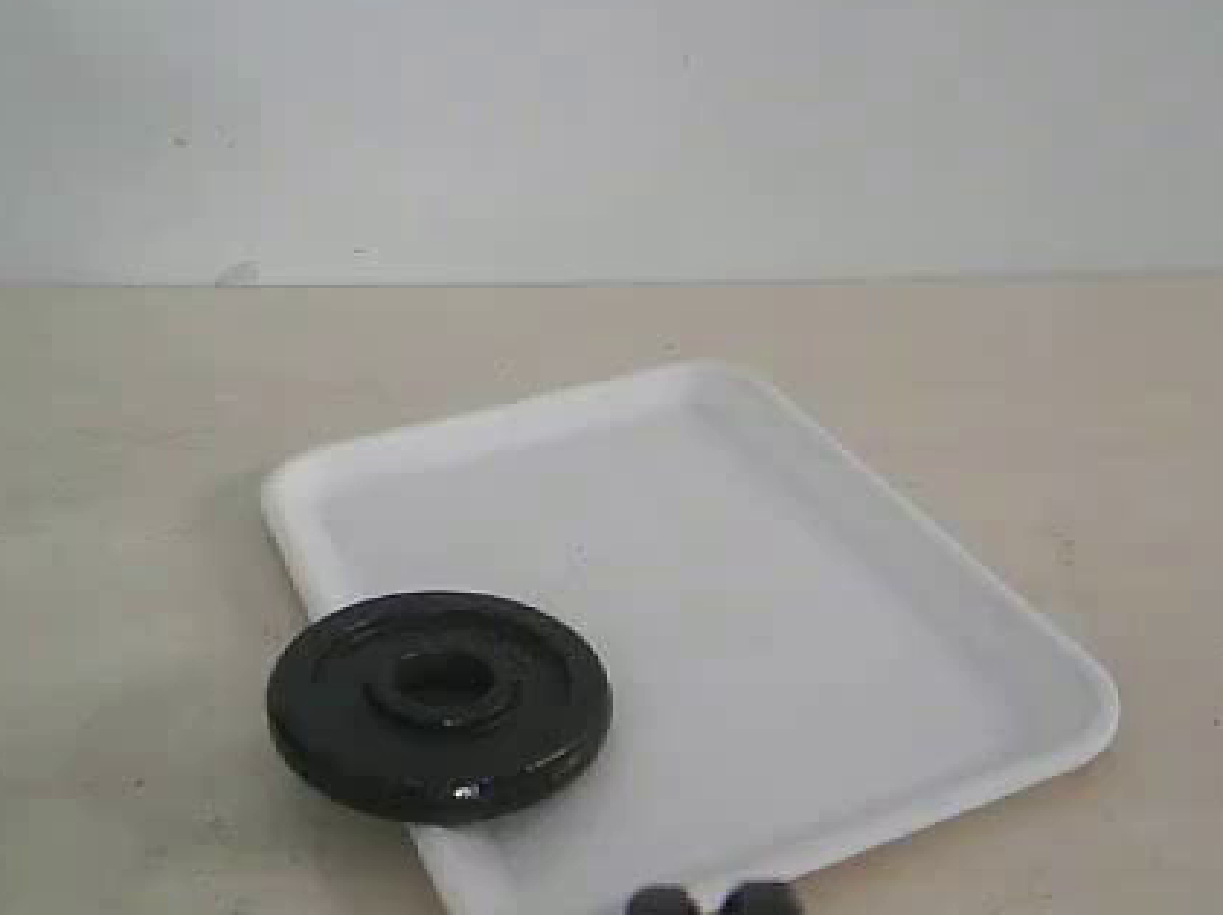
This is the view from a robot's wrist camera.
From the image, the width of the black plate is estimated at 9.0 centimetres.
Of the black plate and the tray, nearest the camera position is the black plate.
